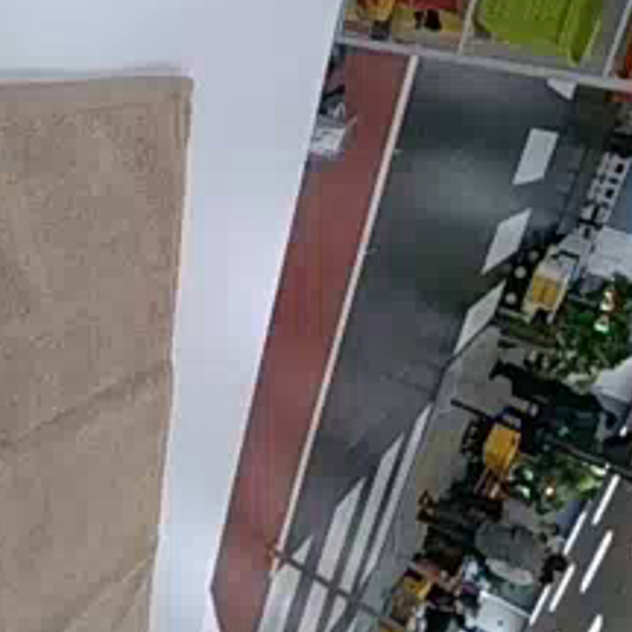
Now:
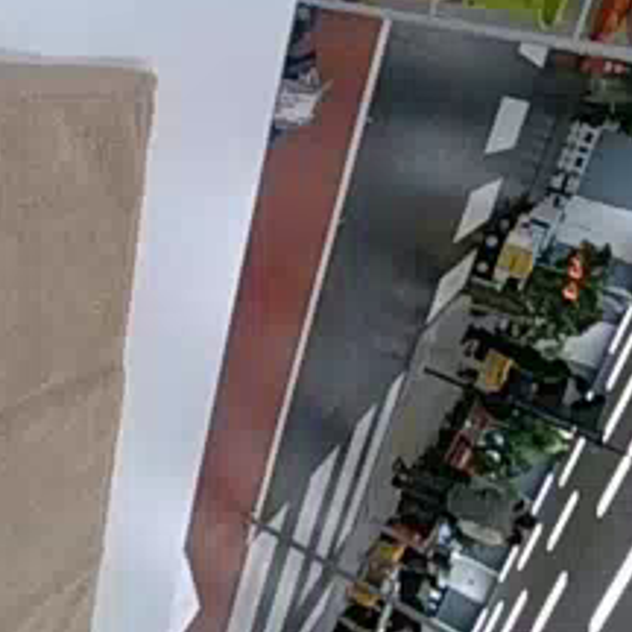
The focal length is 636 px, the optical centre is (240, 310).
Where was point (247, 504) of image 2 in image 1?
[270, 536]
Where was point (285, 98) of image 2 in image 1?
[316, 131]
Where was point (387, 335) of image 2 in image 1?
[412, 366]
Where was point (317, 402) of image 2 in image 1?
[342, 434]
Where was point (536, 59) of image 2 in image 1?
[565, 92]
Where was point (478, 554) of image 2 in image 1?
[508, 594]
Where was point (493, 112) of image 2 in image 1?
[521, 144]
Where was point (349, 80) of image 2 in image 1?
[377, 114]
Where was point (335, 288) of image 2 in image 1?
[361, 318]
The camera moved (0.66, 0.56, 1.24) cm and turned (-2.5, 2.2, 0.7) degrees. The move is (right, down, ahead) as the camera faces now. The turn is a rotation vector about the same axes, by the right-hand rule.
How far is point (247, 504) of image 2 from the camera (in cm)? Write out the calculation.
Match in image 1: (270, 536)
Lens distortion: small
With the camera's turn undone = (270, 536) rotated by (2.5, -2.2, -0.7) degrees = (248, 505)
Parallax in x = 248 - 247 = 1 px, too small to triangulate
Depth ≈ 360.6 cm
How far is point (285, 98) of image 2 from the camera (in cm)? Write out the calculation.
Match in image 1: (316, 131)
Lens distortion: small
With the camera's turn undone = (316, 131) rotated by (2.5, -2.2, -0.7) degrees = (290, 101)
Parallax in x = 290 - 285 = 5 px, too small to triangulate
Depth ≈ 200.8 cm
